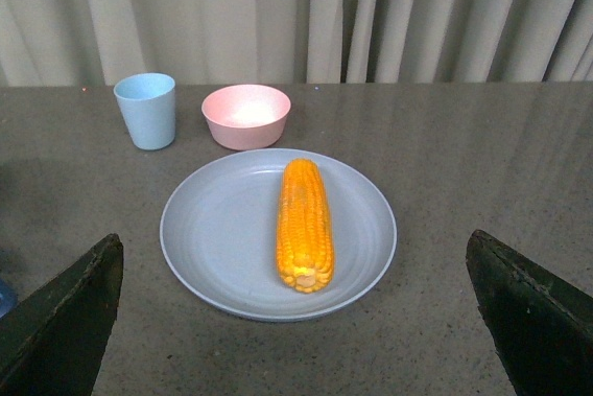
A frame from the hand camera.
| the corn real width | 0.05 m |
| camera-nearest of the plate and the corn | The corn |
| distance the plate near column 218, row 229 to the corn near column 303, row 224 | 0.10 m |
